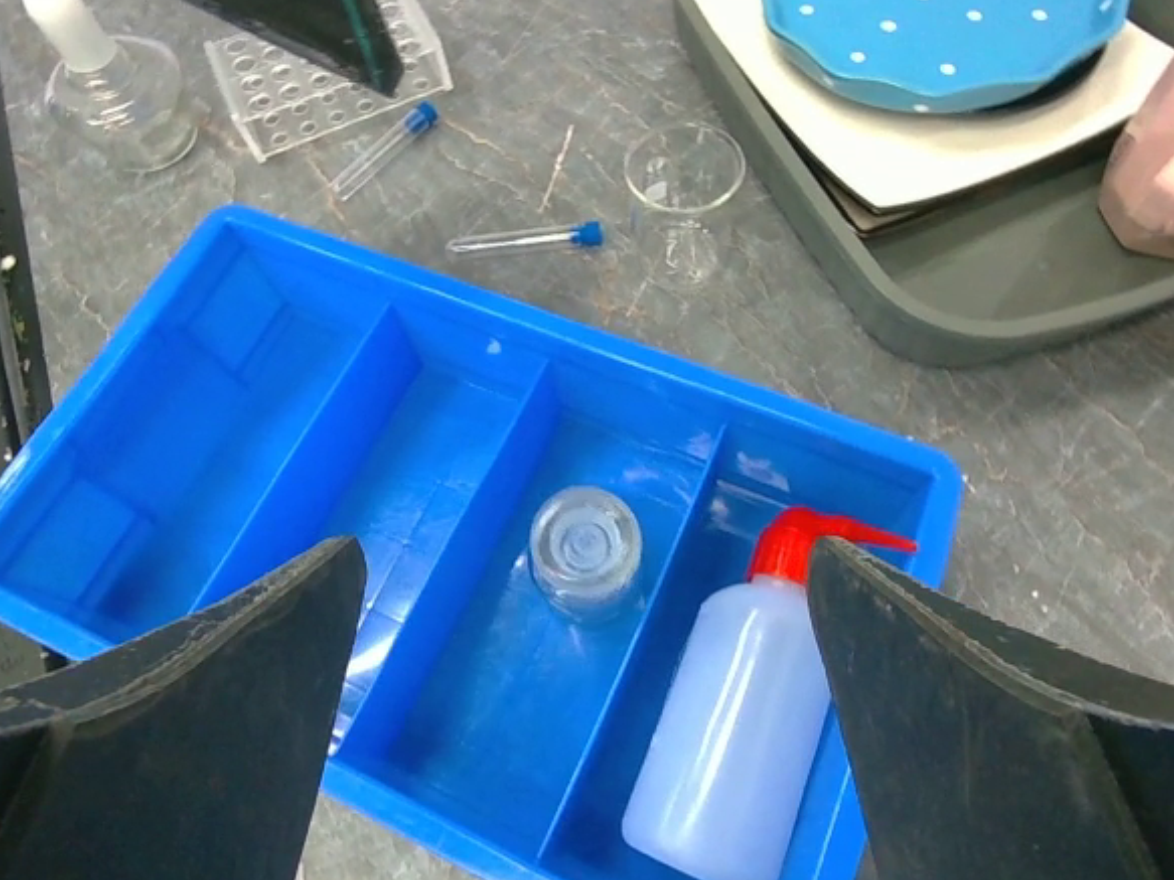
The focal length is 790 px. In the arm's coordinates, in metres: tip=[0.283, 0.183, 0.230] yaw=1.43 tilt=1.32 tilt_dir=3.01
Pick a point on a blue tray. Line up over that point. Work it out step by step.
Blue tray: at (301, 389)
Where the gripper would land: (604, 694)
Offset right in the picture: about -0.159 m
Offset up in the picture: about 0.164 m
Picture right, in the arm's axes = (cos(yaw), sin(yaw)) = (cos(1.43), sin(1.43)) = (0.140, 0.990)
Picture up, in the arm's axes = (-sin(yaw), cos(yaw)) = (-0.990, 0.140)
Move = offset right * picture right + offset up * picture up = -0.159 * (0.140, 0.990) + 0.164 * (-0.990, 0.140) = (-0.185, -0.134) m
Goal = tip + move = (0.283, 0.183) + (-0.185, -0.134) = (0.098, 0.049) m
Length of the move = sqrt((-0.185)^2 + (-0.134)^2) = 0.228 m
Lined up to begin with (within 0.02 m)? 0.228 >= 0.02, so no
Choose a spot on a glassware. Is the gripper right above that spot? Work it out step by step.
Glassware: at (685, 170)
Where the gripper would land: (604, 694)
Offset right in the picture: about 0.051 m
Offset up in the picture: about 0.307 m
Picture right, in the arm's axes = (cos(yaw), sin(yaw)) = (cos(1.43), sin(1.43)) = (0.140, 0.990)
Picture up, in the arm's axes = (-sin(yaw), cos(yaw)) = (-0.990, 0.140)
Move = offset right * picture right + offset up * picture up = 0.051 * (0.140, 0.990) + 0.307 * (-0.990, 0.140) = (-0.297, 0.093) m
Goal = tip + move = (0.283, 0.183) + (-0.297, 0.093) = (-0.014, 0.276) m
Length of the move = sqrt((-0.297)^2 + 0.093^2) = 0.311 m
Lined up (within 0.02 m)? 0.311 >= 0.02, so no
